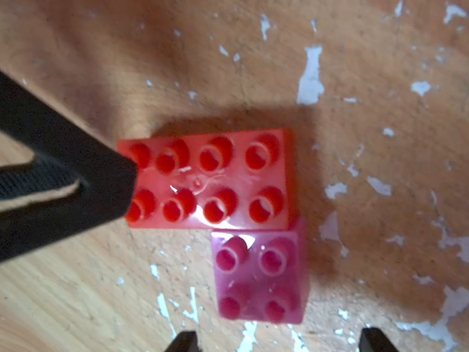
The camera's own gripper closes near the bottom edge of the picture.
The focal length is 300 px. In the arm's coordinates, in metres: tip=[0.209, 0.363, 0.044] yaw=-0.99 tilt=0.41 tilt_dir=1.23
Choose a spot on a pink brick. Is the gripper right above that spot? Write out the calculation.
Pink brick: pixel (261, 280)
Spot straight below the gripper: (286, 330)
Gap right in the image: about -0.009 m
Gap up in the image: about 0.015 m
Image right, in the arm's axes = (cos(yaw), sin(yaw)) = (cos(-0.99), sin(-0.99)) = (0.549, -0.836)
Image up, in the arm's axes = (-sin(yaw), cos(yaw)) = (0.836, 0.549)
Move = gap right * image right + gap up * image up = -0.009 * (0.549, -0.836) + 0.015 * (0.836, 0.549) = (0.008, 0.016) m
New position = tip + move = (0.209, 0.363) + (0.008, 0.016) = (0.217, 0.379) m
Length of the move = sqrt(0.008^2 + 0.016^2) = 0.018 m
Lined up (within 0.02 m)? 0.018 < 0.02, so yes
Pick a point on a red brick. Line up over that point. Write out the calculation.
Red brick: pixel (212, 180)
Spot straight below the gripper: (286, 330)
Gap right in the image: about -0.027 m
Gap up in the image: about 0.046 m
Image right, in the arm's axes = (cos(yaw), sin(yaw)) = (cos(-0.99), sin(-0.99)) = (0.549, -0.836)
Image up, in the arm's axes = (-sin(yaw), cos(yaw)) = (0.836, 0.549)
Move = gap right * image right + gap up * image up = -0.027 * (0.549, -0.836) + 0.046 * (0.836, 0.549) = (0.024, 0.048) m
New position = tip + move = (0.209, 0.363) + (0.024, 0.048) = (0.233, 0.411) m
Length of the move = sqrt(0.024^2 + 0.048^2) = 0.054 m
Lined up before the move (within 0.02 m)? 0.054 >= 0.02, so no
